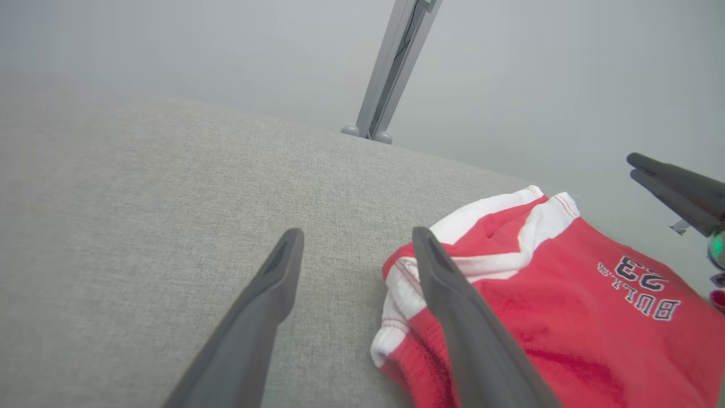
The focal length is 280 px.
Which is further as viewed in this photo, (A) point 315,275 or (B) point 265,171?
(B) point 265,171

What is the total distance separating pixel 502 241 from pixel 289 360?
0.152m

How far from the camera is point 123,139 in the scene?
7.84 inches

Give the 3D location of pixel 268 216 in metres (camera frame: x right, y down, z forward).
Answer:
(-0.062, 0.001, 0.184)

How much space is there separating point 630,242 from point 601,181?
21.02 inches

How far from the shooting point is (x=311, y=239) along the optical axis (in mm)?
180

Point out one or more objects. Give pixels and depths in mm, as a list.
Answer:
- post (390, 68): 522 mm
- garment (594, 318): 124 mm

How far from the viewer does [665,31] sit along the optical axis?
48.7 cm

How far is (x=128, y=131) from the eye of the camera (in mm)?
208

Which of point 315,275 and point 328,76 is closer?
point 315,275

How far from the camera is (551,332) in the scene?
0.380 feet

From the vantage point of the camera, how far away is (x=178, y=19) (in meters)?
0.441

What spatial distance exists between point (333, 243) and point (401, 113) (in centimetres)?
47.9

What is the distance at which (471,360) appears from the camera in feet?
0.203

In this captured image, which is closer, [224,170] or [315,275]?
[315,275]

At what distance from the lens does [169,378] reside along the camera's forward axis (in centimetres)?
10.8

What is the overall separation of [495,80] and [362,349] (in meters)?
0.589

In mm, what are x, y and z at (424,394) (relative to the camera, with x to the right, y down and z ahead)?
(25, 74, 113)
